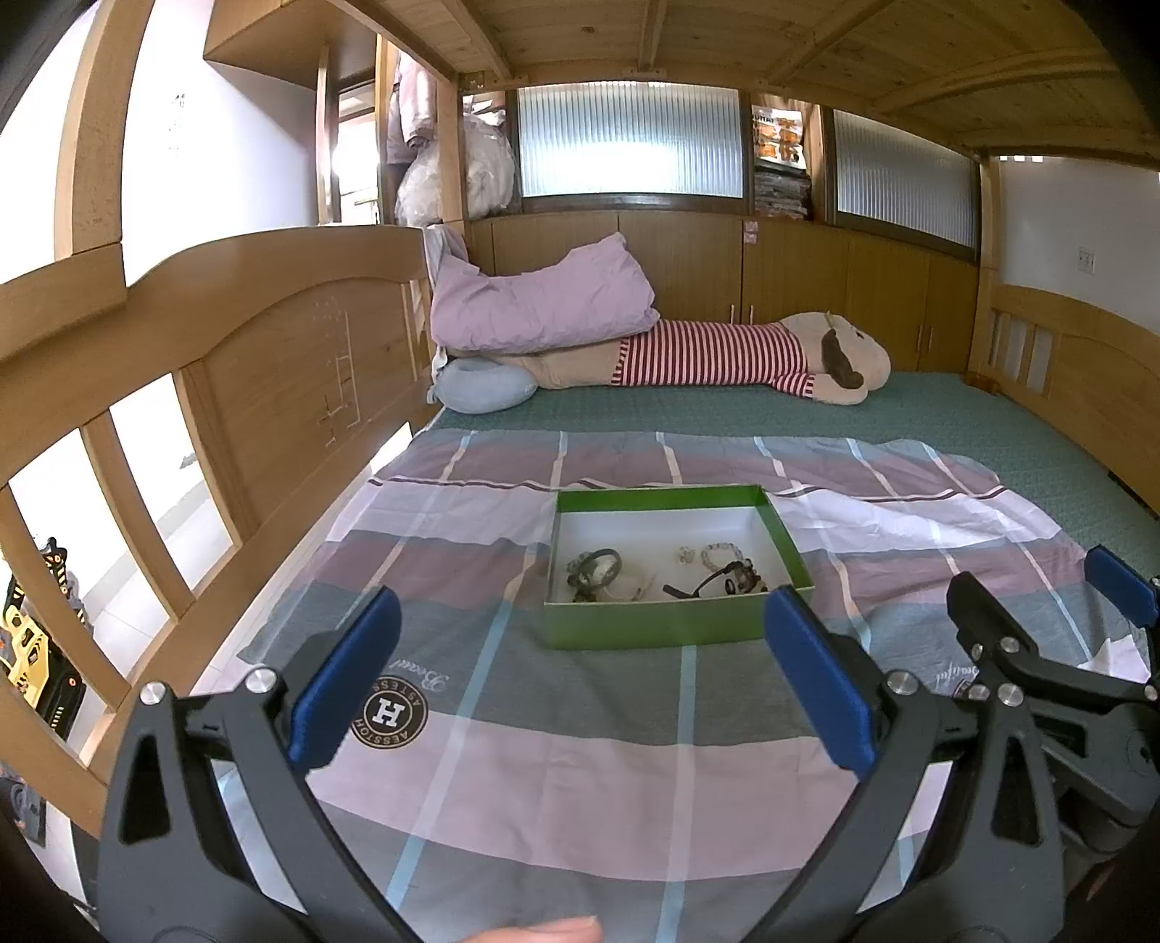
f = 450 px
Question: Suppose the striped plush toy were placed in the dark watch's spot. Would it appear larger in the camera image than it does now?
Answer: Yes

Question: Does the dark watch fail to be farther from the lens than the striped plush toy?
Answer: Yes

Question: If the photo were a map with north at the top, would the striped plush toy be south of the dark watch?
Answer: No

